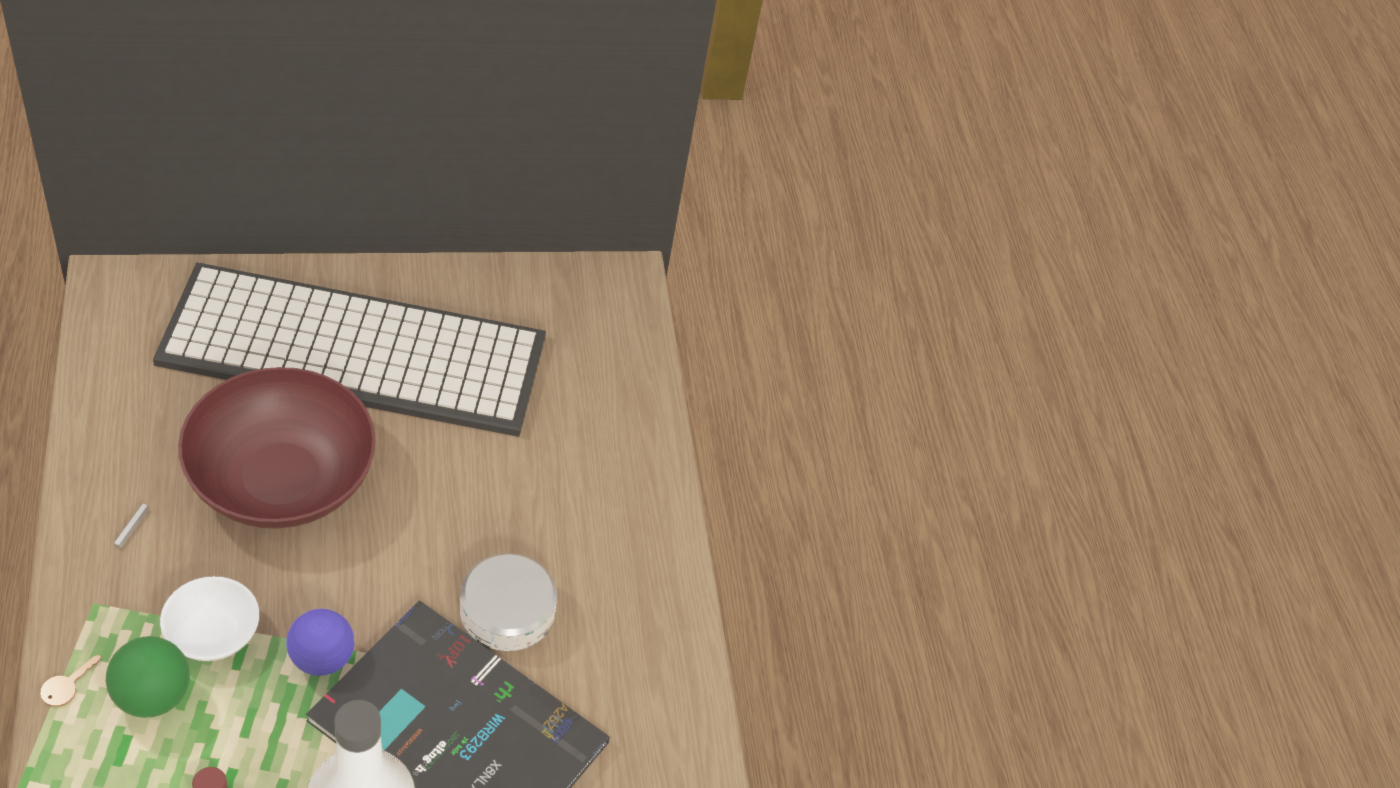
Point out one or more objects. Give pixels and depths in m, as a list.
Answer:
- keyboard [356, 346]: 1.683 m
- bowl [210, 618]: 1.492 m

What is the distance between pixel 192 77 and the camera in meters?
1.568

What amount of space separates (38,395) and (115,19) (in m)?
1.125

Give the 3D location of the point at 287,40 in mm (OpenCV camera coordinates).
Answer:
(-372, -319, 1549)

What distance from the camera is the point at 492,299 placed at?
5.795 feet

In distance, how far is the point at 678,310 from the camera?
2.754m

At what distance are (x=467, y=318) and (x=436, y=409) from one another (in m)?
0.120

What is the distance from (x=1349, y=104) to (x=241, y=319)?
2.406m

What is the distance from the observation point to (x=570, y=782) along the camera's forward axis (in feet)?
4.707

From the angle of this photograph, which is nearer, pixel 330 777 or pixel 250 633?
pixel 330 777

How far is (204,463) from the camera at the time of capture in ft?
5.155

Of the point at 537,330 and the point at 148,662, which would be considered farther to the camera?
the point at 537,330

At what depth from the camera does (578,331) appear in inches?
69.12

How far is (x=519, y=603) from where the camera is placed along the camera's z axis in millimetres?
1508

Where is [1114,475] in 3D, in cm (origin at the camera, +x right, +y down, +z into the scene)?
(64.3, 12.6, 266.6)

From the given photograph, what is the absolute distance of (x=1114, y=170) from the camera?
3.104m

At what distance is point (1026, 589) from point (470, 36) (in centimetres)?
131.4

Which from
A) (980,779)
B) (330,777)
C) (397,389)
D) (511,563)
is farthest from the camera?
(980,779)
